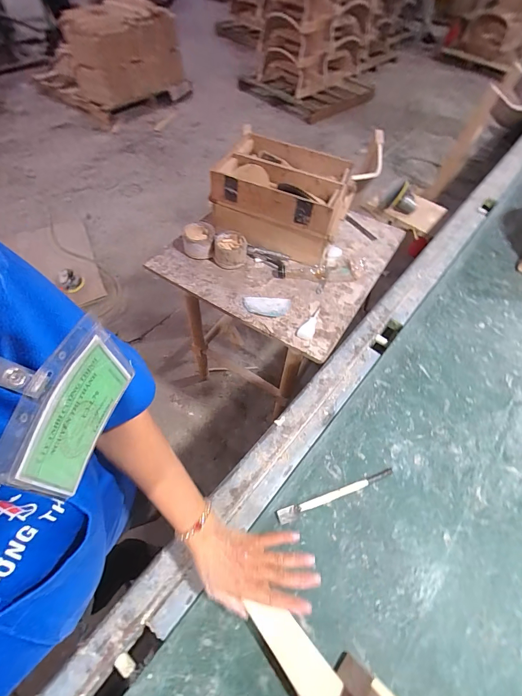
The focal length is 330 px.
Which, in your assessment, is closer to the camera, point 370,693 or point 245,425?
point 370,693

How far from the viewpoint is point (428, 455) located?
574mm

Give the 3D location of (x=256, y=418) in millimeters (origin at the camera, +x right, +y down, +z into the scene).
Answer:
(-19, 278, 1288)

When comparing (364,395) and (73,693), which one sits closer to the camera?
(73,693)

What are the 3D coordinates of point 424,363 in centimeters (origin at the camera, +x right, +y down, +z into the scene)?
(34.4, 3.3, 68.3)

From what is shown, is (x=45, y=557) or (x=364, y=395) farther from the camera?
(x=364, y=395)

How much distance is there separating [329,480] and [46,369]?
18.75 inches

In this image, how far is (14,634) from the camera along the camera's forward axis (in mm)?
178

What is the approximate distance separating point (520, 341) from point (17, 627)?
36.21 inches

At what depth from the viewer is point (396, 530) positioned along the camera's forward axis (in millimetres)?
507

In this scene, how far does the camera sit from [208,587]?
1.363 feet

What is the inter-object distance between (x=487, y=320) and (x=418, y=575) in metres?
0.57

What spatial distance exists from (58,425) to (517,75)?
2.84m

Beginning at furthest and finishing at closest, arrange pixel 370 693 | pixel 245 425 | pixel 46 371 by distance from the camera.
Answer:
pixel 245 425 → pixel 370 693 → pixel 46 371

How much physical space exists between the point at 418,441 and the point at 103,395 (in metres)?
0.55

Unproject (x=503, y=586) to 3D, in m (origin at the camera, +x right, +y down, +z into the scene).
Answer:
(0.353, 0.347, 0.473)

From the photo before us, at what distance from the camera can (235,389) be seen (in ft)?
4.46

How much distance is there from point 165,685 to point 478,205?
1.40 m

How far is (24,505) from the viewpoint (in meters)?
0.17

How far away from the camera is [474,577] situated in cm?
47.6

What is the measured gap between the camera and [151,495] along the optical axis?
1.265ft

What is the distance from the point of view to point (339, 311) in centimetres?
77.9

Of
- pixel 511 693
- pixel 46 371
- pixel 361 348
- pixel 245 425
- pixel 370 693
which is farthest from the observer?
pixel 245 425
